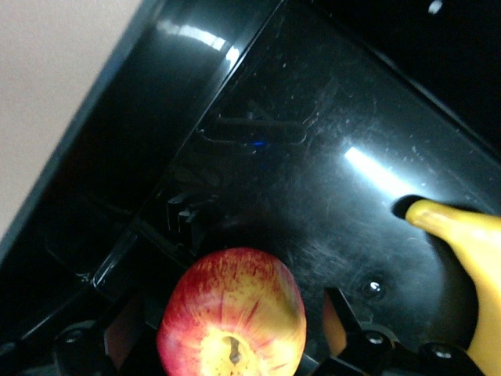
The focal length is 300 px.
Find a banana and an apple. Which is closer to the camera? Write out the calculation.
Banana: pixel (472, 234), depth: about 16.2 cm
Apple: pixel (233, 321), depth: about 12.1 cm
Comparison: 12.1 < 16.2
Closer: apple
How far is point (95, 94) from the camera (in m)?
0.077
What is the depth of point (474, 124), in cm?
16.7
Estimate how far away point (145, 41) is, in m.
0.078
